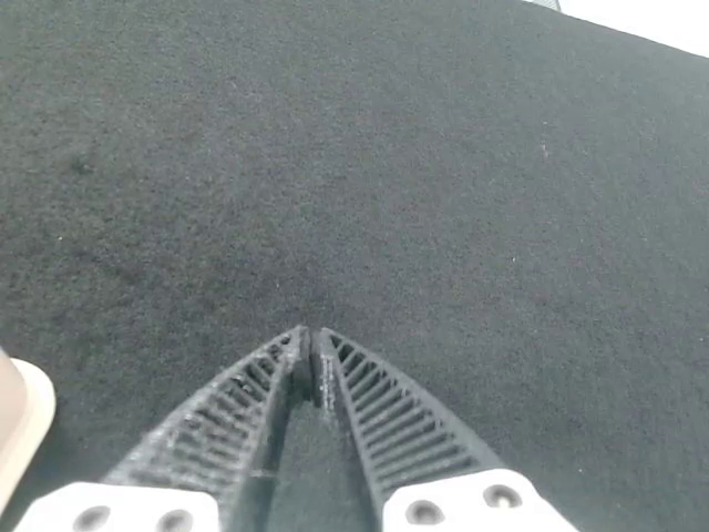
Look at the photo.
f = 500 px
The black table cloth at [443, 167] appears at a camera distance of 28.2 cm.
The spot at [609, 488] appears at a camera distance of 21.3 cm.
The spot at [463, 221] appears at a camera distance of 26.6 cm.
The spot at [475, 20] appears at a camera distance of 35.8 cm.
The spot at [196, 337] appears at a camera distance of 20.7 cm.
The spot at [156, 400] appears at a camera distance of 19.2 cm.
